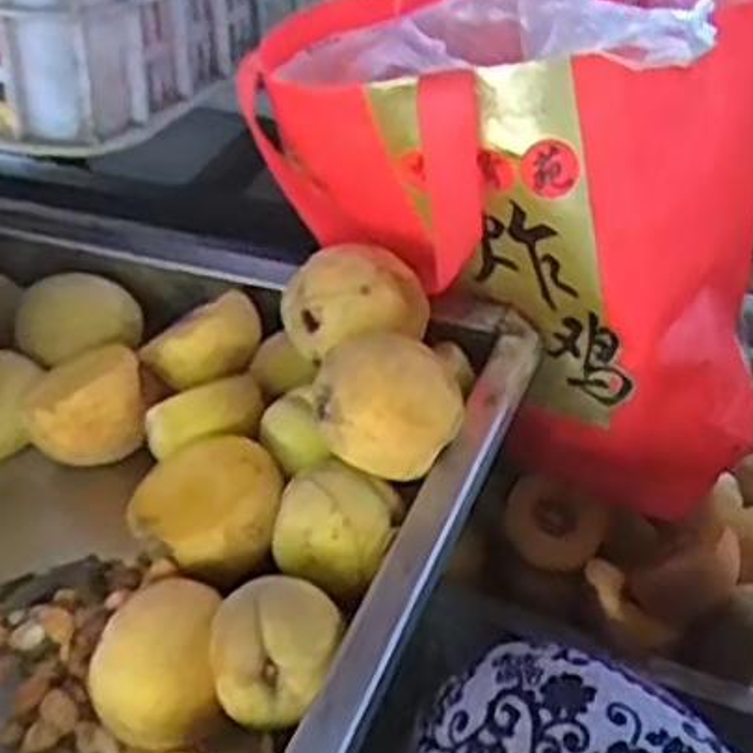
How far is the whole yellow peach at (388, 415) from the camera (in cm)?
53.6
